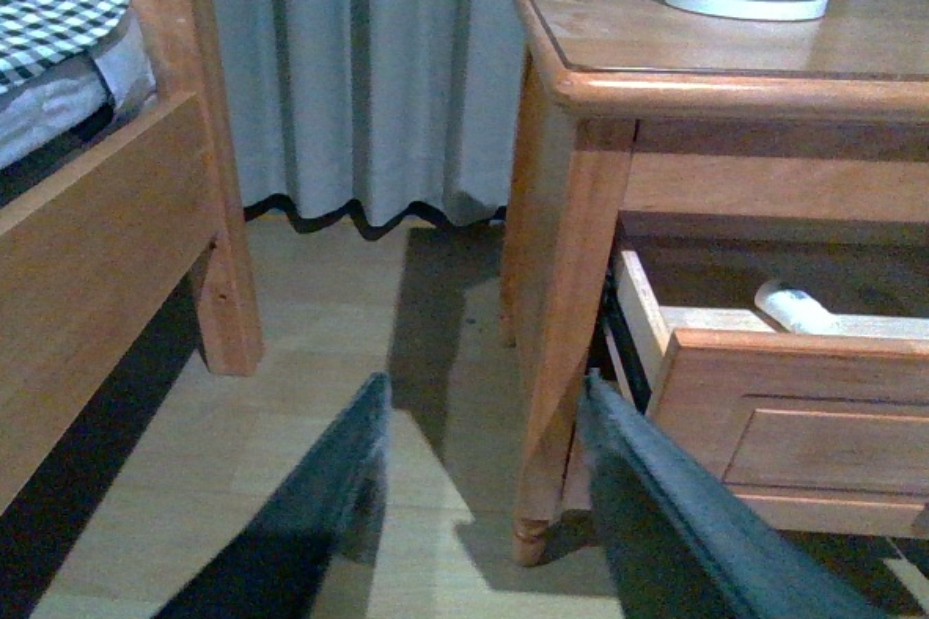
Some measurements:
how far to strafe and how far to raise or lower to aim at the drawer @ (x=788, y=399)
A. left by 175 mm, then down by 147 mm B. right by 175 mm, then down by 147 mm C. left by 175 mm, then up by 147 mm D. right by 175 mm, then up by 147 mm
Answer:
B.
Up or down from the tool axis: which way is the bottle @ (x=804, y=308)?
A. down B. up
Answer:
A.
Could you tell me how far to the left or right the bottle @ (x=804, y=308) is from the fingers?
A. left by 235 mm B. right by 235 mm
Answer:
B.
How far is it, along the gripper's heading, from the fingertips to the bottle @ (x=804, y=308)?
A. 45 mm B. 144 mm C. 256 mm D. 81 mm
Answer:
C.
